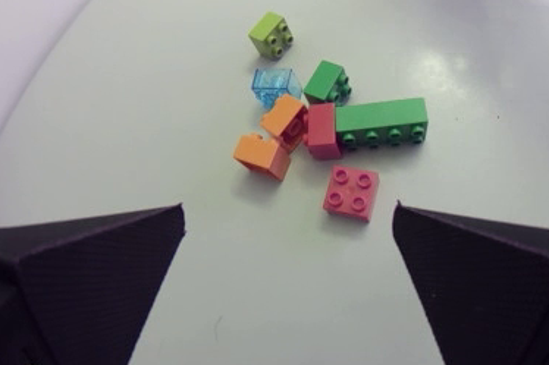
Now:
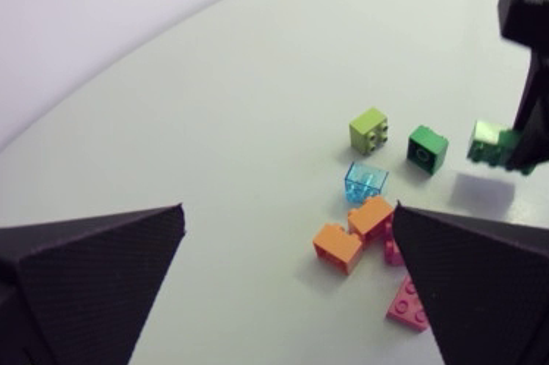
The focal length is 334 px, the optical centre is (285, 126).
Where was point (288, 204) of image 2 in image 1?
[211, 128]
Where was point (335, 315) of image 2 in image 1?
[276, 224]
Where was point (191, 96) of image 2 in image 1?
[112, 58]
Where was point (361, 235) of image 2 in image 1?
[278, 137]
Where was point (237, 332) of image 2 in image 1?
[194, 264]
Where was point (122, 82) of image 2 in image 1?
[54, 71]
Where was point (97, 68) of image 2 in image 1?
[31, 66]
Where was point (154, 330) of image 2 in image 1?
hidden
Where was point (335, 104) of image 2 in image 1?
[239, 21]
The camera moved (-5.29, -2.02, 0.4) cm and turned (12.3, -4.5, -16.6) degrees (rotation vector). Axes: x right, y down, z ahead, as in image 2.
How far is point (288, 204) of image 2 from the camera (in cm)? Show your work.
Match in image 1: (211, 128)
Lens distortion: small
Corrected for the turn = (211, 128) rotated by (-12.3, 4.5, 16.6) degrees = (229, 182)
Parallax in x = 229 - 288 = -59 px
Pixels from centre = 229 - 285 = -56 px
Depth = (focal length * move right - pixels from centre * move ahead) / parallax = (334 * (-5.29) - (-56) * 0.4) / (-59) = (-1766.86 - (-22.4)) / (-59) = -1744.46 / (-59) = 29.6 cm
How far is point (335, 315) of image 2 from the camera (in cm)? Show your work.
Match in image 1: (276, 224)
Lens distortion: too large to triangulate
Depth ~ 21.5 cm
